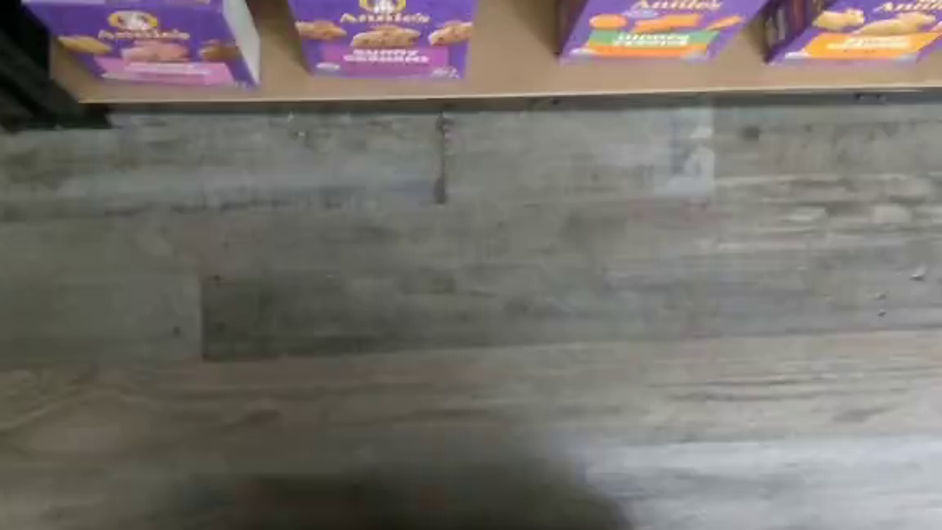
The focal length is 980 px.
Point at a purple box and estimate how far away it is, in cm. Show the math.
Pixel: (373, 18)
Edges: (296, 19), (473, 19)
Size in pixels = 473 − 296 = 177 px
Physical size ≈ 13.6 cm
Depth = focal length × physical size / size in pixels = 980 × 13.6 / 177 = 75.3 cm
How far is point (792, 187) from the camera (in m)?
0.97
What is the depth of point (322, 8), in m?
0.74
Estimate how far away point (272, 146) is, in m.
0.96
